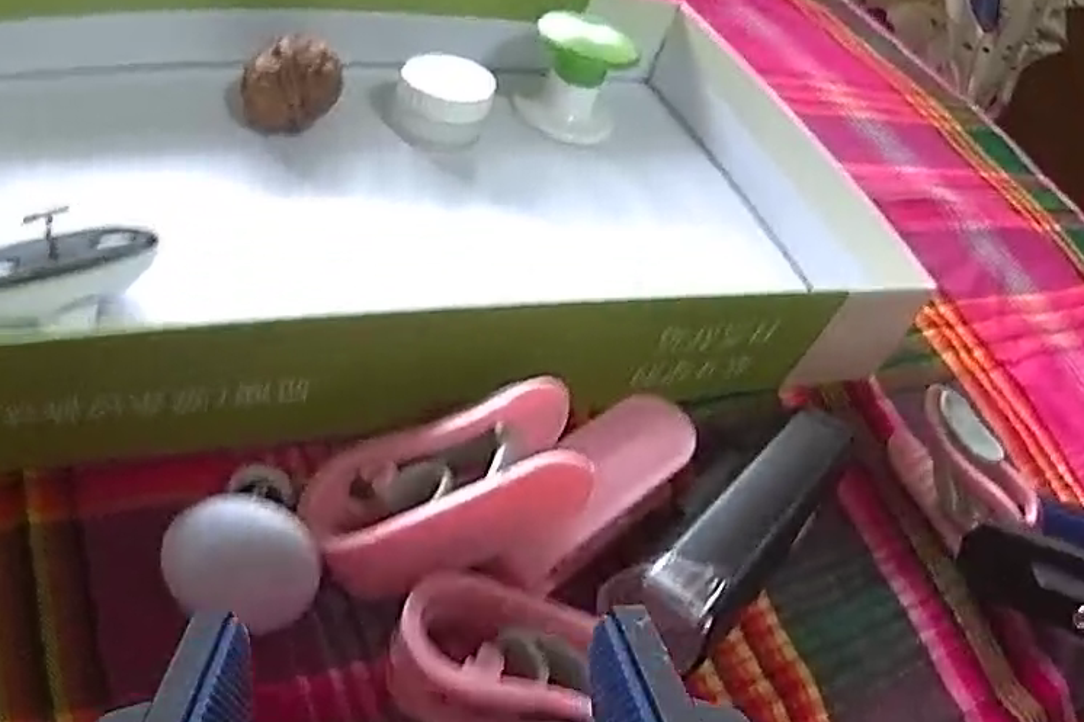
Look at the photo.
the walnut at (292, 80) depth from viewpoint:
22.4cm
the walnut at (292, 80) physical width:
2.7cm
